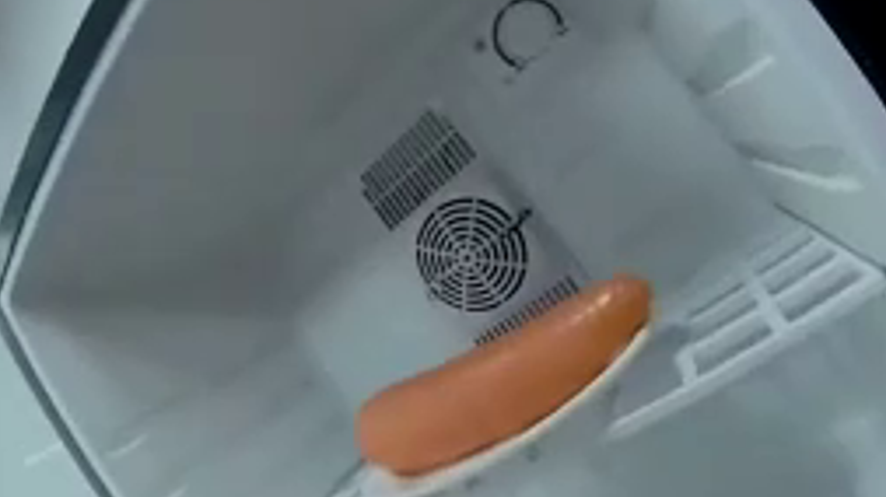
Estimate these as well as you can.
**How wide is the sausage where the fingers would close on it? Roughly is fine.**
0.04 m

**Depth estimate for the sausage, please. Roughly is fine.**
0.22 m

